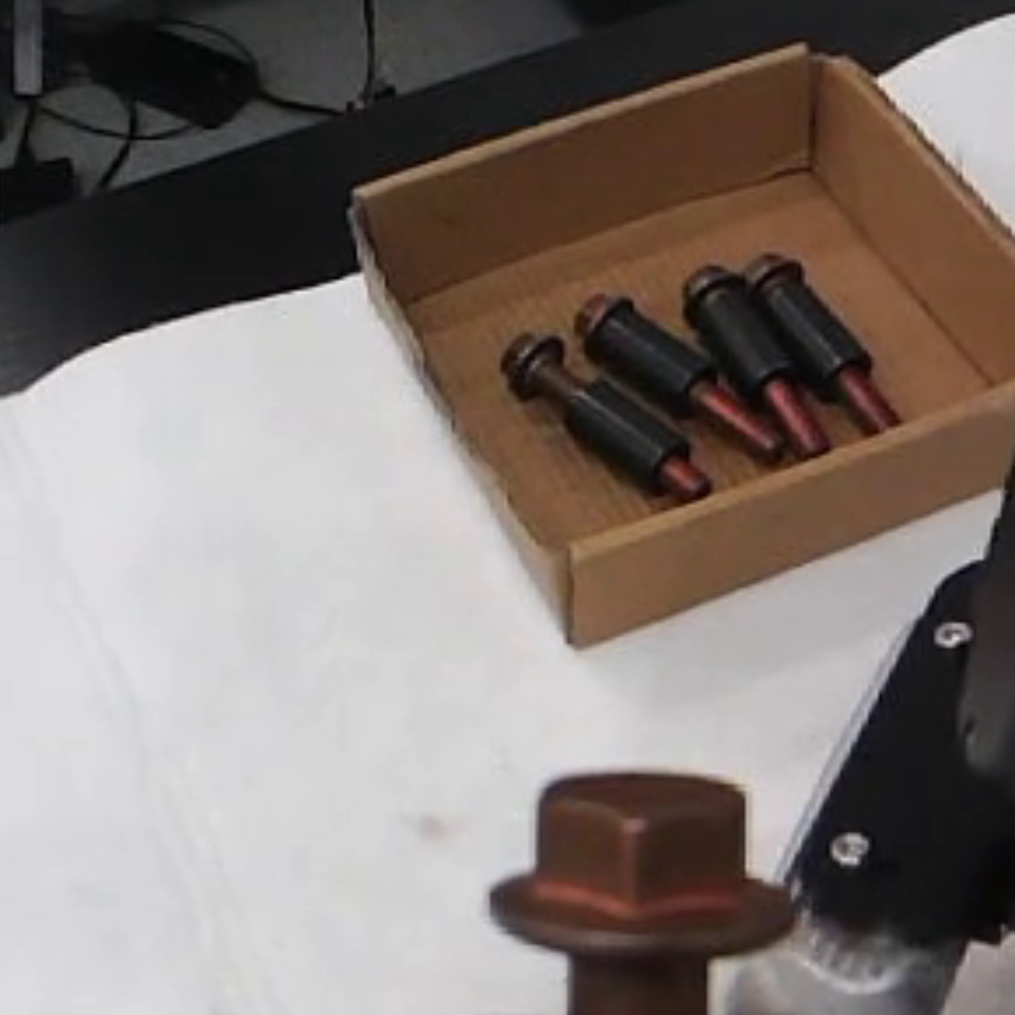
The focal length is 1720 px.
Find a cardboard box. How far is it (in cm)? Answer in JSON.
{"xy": [761, 155], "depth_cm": 54.4}
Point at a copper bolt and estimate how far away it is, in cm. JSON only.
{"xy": [638, 890], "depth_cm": 10.7}
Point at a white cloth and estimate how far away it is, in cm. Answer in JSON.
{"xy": [8, 803], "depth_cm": 42.4}
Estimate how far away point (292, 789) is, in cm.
42.3
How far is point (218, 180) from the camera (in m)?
0.57
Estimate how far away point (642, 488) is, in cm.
47.2
